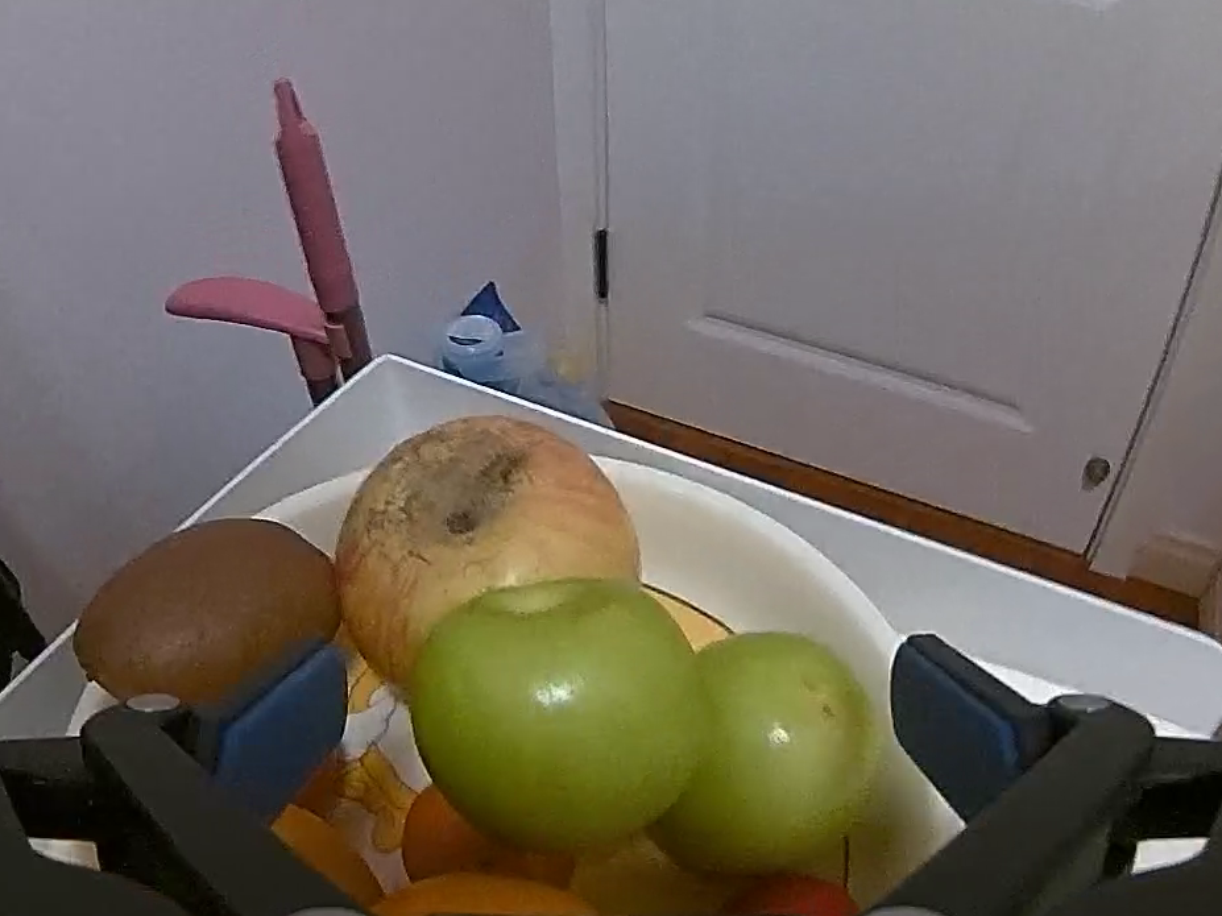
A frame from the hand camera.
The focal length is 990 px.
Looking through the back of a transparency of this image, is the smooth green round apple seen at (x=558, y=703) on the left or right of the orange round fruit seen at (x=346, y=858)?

left

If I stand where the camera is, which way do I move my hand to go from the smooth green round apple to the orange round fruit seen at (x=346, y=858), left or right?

left

